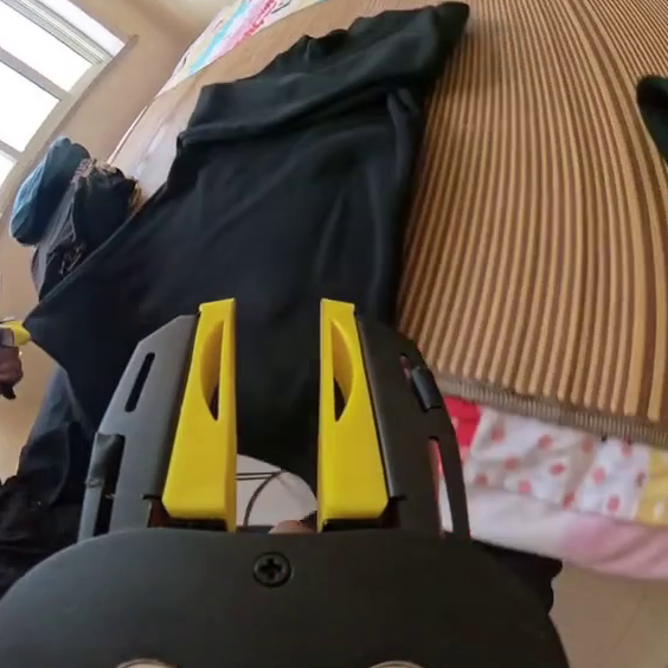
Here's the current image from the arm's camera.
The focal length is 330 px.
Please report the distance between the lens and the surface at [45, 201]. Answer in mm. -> 624 mm
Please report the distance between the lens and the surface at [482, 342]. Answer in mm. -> 224 mm
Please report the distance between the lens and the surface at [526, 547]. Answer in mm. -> 175 mm
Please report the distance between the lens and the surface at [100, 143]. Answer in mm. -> 1399 mm
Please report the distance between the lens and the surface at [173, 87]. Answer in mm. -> 1049 mm
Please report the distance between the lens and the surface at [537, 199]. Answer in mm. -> 234 mm
